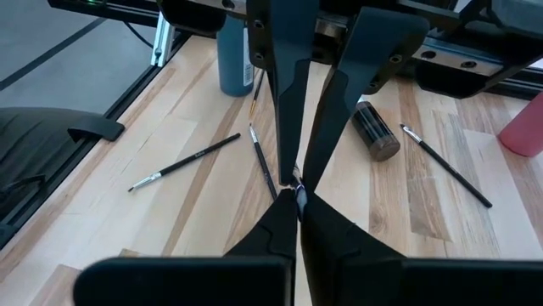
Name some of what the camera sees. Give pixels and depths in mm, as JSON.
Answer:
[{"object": "dark small cylinder", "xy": [372, 132], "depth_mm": 329}]

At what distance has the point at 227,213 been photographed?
279mm

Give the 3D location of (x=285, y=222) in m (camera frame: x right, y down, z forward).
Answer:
(0.004, 0.019, 0.076)

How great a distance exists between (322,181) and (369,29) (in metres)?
0.22

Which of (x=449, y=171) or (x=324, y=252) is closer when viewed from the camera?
(x=324, y=252)

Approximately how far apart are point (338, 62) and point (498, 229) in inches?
11.66

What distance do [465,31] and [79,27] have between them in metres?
2.60

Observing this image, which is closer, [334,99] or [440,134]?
[334,99]

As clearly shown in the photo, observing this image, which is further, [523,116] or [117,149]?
[523,116]

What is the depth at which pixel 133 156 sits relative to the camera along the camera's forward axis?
0.31 m

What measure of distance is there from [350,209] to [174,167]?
0.645ft

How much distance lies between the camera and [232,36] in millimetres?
325

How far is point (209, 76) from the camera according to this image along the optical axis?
41.9cm

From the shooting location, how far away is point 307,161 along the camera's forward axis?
118mm

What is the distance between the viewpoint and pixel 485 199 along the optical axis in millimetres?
309

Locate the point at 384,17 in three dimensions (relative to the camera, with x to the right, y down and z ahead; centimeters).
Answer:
(4.4, -5.3, 10.7)

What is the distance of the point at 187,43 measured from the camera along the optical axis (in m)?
0.47

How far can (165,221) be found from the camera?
0.880 ft
